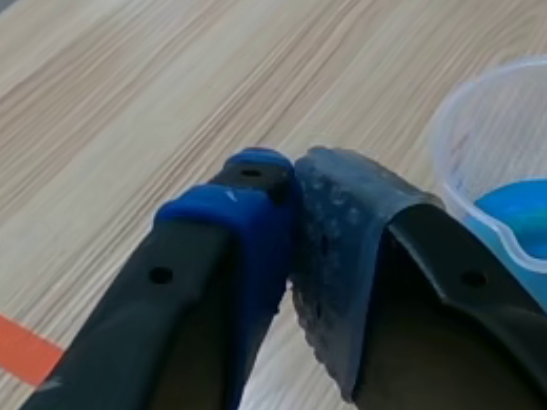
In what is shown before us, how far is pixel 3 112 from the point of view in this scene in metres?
0.461

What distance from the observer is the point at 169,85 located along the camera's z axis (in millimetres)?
461

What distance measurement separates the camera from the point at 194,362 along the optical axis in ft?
0.275

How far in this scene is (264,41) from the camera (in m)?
0.482

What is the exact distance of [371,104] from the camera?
16.92 inches

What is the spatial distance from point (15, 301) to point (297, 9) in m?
0.253

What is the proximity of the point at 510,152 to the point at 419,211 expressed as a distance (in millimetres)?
237

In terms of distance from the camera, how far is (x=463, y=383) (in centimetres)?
7.7

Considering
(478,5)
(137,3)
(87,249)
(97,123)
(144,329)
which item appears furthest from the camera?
(137,3)

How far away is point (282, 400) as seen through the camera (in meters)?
0.307

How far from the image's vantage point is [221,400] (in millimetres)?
101

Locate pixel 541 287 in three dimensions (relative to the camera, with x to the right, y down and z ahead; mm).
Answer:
(80, 25, 254)

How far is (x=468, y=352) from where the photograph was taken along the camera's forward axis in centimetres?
7.4

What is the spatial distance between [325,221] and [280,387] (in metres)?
0.226

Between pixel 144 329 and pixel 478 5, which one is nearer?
pixel 144 329

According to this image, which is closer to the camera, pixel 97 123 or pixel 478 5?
pixel 97 123

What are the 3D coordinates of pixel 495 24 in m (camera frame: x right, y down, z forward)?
(0.122, -0.101, 0.467)

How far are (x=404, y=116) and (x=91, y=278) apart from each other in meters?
0.174

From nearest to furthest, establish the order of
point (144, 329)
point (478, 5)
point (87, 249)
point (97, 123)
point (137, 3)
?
point (144, 329) < point (87, 249) < point (97, 123) < point (478, 5) < point (137, 3)

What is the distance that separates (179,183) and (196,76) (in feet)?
0.293

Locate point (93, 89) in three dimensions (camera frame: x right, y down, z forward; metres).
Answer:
(-0.103, -0.066, 0.468)

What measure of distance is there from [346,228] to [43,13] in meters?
0.494

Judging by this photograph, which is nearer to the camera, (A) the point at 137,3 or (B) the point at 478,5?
(B) the point at 478,5
